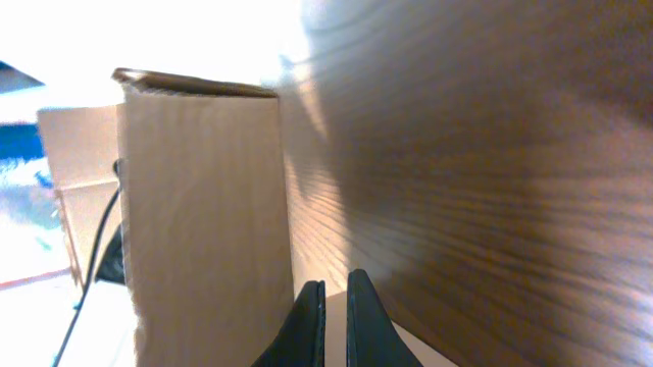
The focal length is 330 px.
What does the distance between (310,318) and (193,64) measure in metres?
0.733

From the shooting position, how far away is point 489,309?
0.469 feet

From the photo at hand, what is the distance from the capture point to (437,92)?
0.147 meters

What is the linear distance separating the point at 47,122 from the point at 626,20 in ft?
3.772

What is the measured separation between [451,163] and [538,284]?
0.188 feet

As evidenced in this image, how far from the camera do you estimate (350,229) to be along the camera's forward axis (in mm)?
270

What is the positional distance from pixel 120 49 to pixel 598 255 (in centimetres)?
66.8

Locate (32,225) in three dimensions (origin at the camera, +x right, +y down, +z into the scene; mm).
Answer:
(-789, 119, 888)

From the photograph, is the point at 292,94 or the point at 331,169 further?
the point at 292,94

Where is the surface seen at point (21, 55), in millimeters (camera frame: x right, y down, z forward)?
(-469, -197, 511)

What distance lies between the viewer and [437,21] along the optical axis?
13.8 cm

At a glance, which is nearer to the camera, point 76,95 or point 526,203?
point 526,203

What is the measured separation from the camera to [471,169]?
0.137 m

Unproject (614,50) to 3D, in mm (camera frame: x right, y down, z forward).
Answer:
(75, -34, 84)

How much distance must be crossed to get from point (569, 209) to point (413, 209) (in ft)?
0.274

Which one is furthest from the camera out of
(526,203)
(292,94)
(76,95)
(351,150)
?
(76,95)

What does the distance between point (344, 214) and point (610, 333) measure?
0.190m

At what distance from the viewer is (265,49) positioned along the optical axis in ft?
1.322

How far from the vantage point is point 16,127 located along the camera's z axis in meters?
0.862

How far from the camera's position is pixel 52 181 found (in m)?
0.894

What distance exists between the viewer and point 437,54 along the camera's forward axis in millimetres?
142

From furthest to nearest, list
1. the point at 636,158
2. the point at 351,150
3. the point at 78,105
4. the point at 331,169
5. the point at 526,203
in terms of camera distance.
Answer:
1. the point at 78,105
2. the point at 331,169
3. the point at 351,150
4. the point at 526,203
5. the point at 636,158

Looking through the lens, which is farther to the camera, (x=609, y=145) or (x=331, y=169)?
(x=331, y=169)
